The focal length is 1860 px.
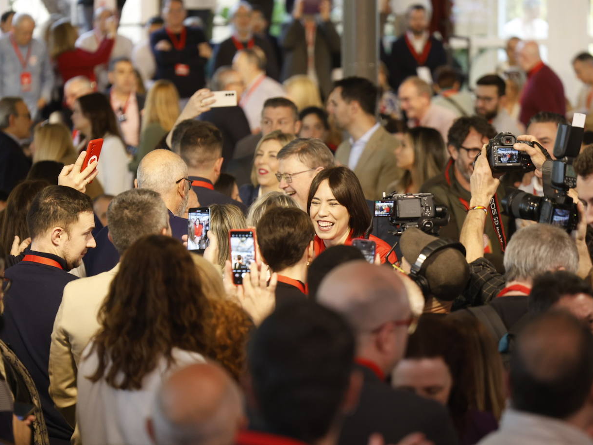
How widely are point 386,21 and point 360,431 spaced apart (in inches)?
865

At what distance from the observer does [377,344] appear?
16.0ft

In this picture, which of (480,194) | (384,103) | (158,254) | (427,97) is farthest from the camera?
(384,103)

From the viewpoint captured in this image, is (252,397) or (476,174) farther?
(476,174)

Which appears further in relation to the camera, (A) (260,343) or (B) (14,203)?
(B) (14,203)

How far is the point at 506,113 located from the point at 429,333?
12299 millimetres

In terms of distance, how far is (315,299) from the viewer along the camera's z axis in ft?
16.6

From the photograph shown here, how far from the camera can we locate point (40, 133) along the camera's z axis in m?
14.1

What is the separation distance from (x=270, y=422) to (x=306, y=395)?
0.11 m

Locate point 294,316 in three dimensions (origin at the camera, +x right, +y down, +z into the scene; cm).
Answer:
(-1, 21, 413)

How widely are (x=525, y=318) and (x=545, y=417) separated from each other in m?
2.28

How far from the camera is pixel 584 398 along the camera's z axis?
4436mm

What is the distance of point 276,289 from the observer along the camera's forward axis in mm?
7328

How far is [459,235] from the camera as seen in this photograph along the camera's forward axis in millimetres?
11639

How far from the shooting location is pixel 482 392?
220 inches

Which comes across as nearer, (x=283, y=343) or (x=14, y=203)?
(x=283, y=343)

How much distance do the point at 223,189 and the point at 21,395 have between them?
6.04 m

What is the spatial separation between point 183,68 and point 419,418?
16.5 meters

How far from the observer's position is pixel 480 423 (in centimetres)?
542

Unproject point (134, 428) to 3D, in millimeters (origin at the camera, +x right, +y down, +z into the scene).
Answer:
(-490, 622, 5626)

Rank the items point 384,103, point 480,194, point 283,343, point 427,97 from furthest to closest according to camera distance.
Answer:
point 384,103, point 427,97, point 480,194, point 283,343

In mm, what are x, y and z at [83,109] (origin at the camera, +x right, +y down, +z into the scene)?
(-1624, -864, 14182)

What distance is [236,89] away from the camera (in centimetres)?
1780
